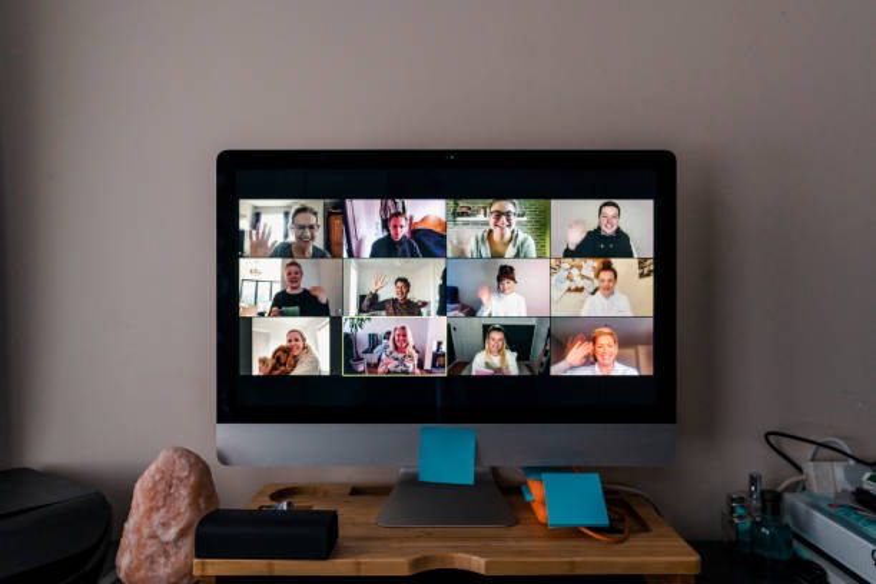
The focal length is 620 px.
Lengthwise, the computer monitor comes in at around 0.65 m.
The teal sticky note at (574,500) is approximately 0.08 m in width.
The distance between the lens and the black electronic device at (266,534) is 0.74 m.
Tip to tip, the black electronic device at (266,534) measures about 0.17 m.
